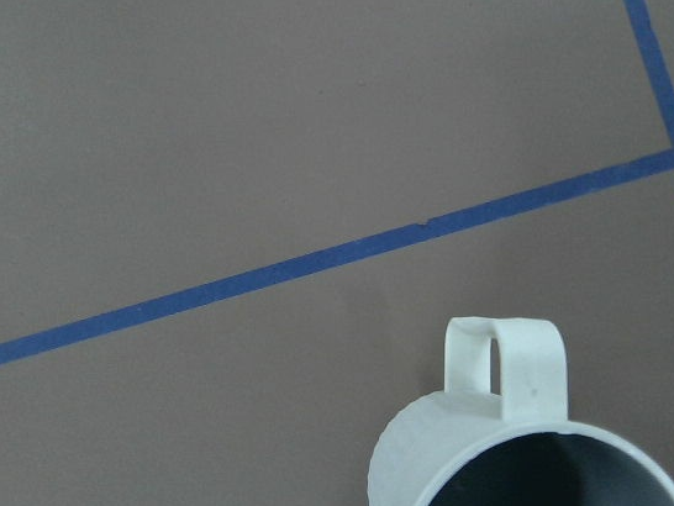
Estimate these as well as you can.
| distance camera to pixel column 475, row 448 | 16.8 centimetres |
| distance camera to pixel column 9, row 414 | 28.7 centimetres |
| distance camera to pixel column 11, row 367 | 28.9 centimetres |
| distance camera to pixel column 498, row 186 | 28.3 centimetres |
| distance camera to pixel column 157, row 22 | 30.1 centimetres |
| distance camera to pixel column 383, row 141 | 28.9 centimetres |
